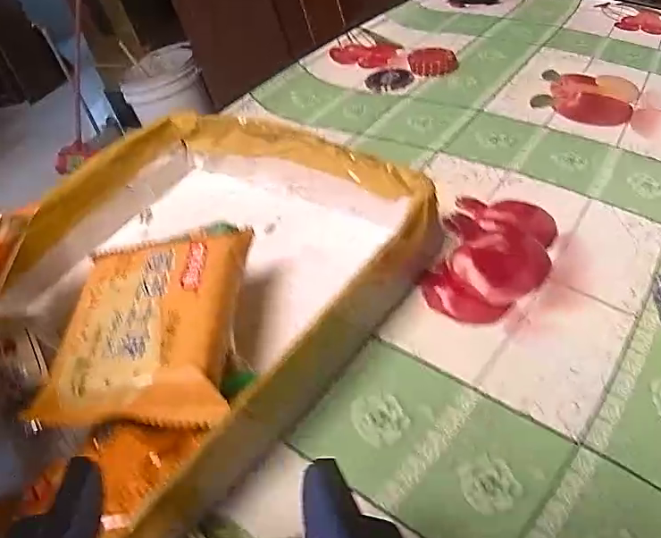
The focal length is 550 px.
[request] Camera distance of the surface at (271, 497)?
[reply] 17.8cm.
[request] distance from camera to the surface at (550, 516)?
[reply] 15.6cm.
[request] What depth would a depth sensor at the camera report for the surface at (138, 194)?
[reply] 31.7cm.
